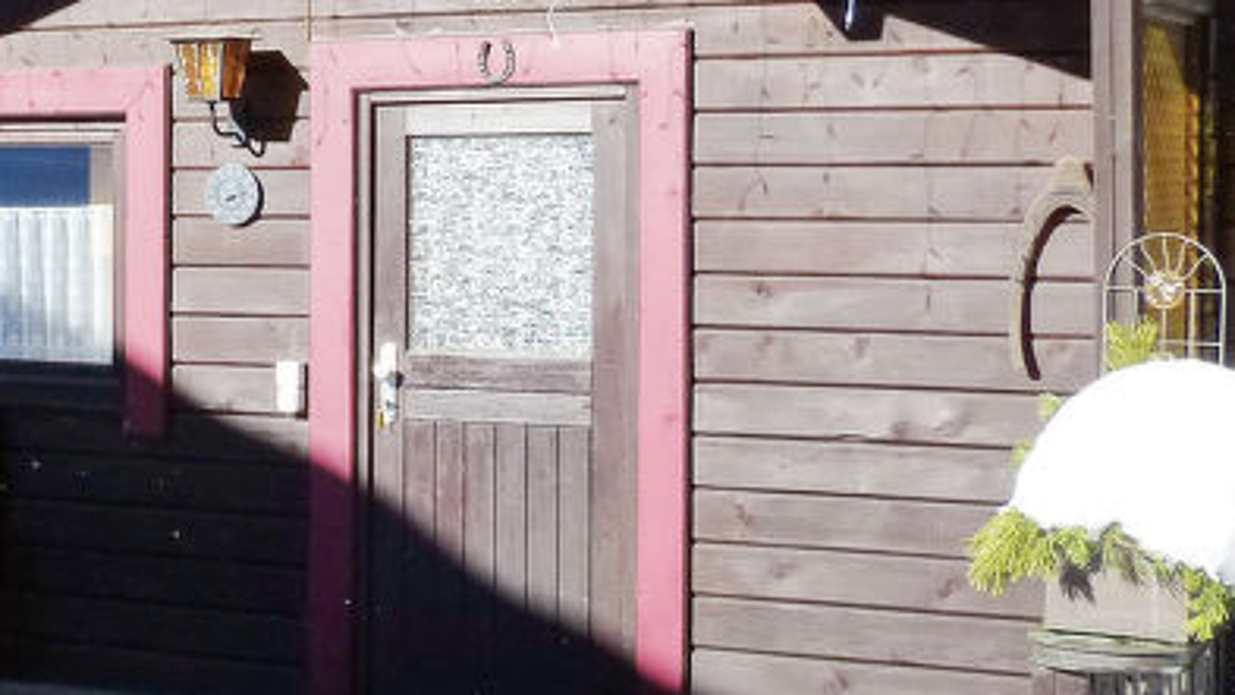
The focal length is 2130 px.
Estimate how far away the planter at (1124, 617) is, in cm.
367.2
